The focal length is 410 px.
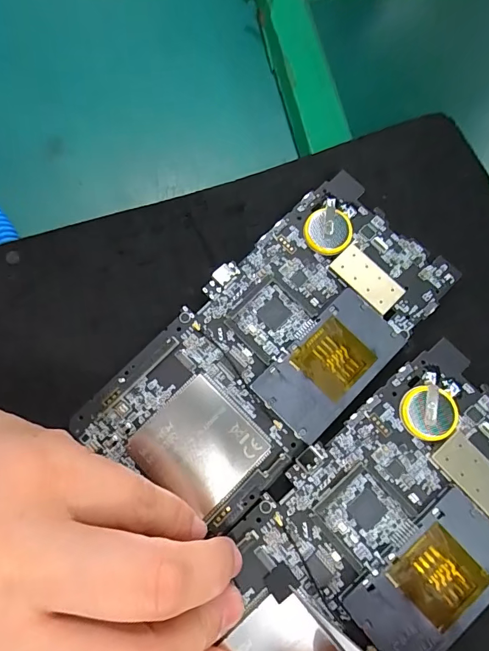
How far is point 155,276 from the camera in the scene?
0.179m

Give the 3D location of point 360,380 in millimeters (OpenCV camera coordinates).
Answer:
(45, 22, 160)

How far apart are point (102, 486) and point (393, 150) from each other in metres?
0.186

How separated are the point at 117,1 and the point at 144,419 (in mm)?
464

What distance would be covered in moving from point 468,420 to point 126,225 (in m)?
0.161

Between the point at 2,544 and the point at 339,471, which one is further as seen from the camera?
the point at 339,471

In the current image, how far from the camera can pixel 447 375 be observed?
6.22 inches

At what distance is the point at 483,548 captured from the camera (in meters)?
0.140

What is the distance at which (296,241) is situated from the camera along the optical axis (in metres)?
0.174

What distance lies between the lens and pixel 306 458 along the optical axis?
0.155 metres

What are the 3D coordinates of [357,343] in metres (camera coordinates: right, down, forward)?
(0.045, 0.007, 0.162)

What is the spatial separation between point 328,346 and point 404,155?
0.103m

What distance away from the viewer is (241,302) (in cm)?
16.8

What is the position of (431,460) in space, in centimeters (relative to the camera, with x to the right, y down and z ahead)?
(6.9, 5.0, 15.2)

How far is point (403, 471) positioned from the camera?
15.2 cm

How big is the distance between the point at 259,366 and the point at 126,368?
5.3cm

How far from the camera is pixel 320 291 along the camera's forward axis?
0.556ft

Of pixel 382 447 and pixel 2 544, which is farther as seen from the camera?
pixel 382 447

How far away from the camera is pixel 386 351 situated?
162mm

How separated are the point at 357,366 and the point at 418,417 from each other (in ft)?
0.095

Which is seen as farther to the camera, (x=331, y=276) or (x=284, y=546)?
(x=331, y=276)
